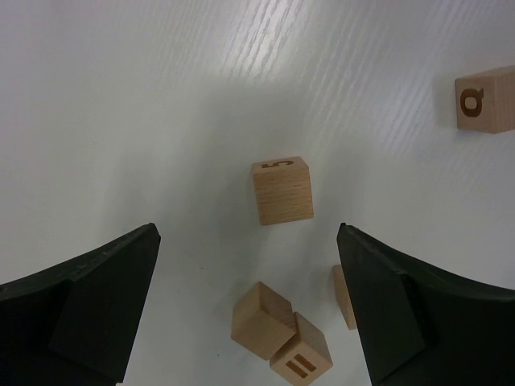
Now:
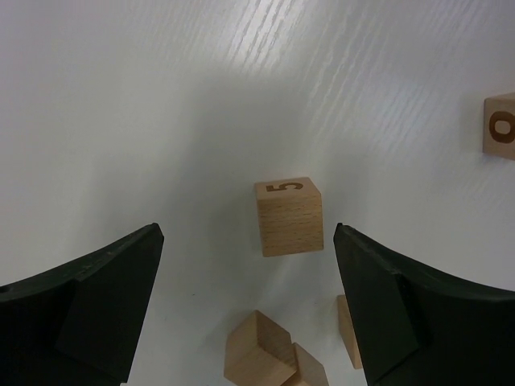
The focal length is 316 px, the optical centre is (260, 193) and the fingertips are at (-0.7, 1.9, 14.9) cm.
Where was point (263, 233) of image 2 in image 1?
[259, 204]
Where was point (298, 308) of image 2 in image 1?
[297, 278]
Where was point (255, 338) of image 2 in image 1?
[258, 305]
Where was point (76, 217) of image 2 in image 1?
[102, 205]
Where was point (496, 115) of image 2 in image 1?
[465, 92]
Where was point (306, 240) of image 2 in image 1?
[297, 209]
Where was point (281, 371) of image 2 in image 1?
[282, 332]
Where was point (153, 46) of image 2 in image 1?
[162, 49]
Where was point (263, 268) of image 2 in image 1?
[262, 236]
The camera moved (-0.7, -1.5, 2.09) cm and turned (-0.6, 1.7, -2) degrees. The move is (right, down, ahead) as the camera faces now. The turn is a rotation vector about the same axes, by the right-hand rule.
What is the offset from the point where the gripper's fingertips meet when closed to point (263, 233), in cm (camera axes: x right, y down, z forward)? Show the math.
Same point in image 1: (259, 204)
Lens distortion: small
Without the rotation = (259, 204) rotated by (0.6, -1.7, 2) degrees = (249, 200)
Parallax in y = 200 − 233 = -33 px
Pixels from centre = 200 − 193 = 7 px
Depth = (focal length × move down − pixels from centre × move ahead) ÷ parallax = (316 × (-1.5) − 7 × 2.09) ÷ (-33) = (-474 − 14.63) ÷ (-33) = -488.63 ÷ (-33) = 14.8 cm
Right of the camera = (x − centre x) × depth ÷ focal length = (263 − 260) × 14.8 ÷ 316 = 0.1 cm
Down from the camera = (y − centre y) × depth ÷ focal length = (233 − 193) × 14.8 ÷ 316 = 1.9 cm
Offset = (right, down, depth) − fingertips = (0.1, 1.9, 14.8) − (-0.7, 1.9, 14.9) = (0.8, 0.0, -0.1) cm
Between the fingers? yes
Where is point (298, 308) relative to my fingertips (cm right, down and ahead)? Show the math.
Same point in image 1: (297, 278)
Lens distortion: small
Without the rotation = (297, 278) rotated by (0.6, -1.7, 2) degrees = (285, 275)
Parallax in y = 275 − 308 = -33 px
Pixels from centre = 275 − 193 = 82 px
Depth = (focal length × move down − pixels from centre × move ahead) ÷ parallax = (316 × (-1.5) − 82 × 2.09) ÷ (-33) = (-474 − 171.38) ÷ (-33) = -645.38 ÷ (-33) = 19.6 cm
Right of the camera = (x − centre x) × depth ÷ focal length = (298 − 260) × 19.6 ÷ 316 = 2.4 cm
Down from the camera = (y − centre y) × depth ÷ focal length = (308 − 193) × 19.6 ÷ 316 = 7.1 cm
Offset = (right, down, depth) − fingertips = (2.4, 7.1, 19.6) − (-0.7, 1.9, 14.9) = (3.1, 5.2, 4.7) cm
Between the fingers? no
